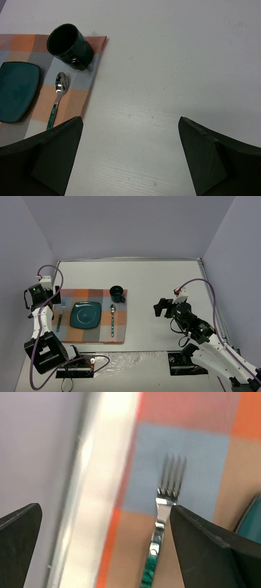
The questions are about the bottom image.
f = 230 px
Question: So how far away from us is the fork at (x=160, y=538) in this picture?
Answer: 27 cm.

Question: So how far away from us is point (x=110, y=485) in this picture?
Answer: 29 cm.

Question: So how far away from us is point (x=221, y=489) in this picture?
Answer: 26 cm.

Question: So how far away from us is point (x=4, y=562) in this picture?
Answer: 10 cm.

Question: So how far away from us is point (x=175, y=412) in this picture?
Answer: 27 cm.

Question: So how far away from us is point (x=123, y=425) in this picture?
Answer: 29 cm.

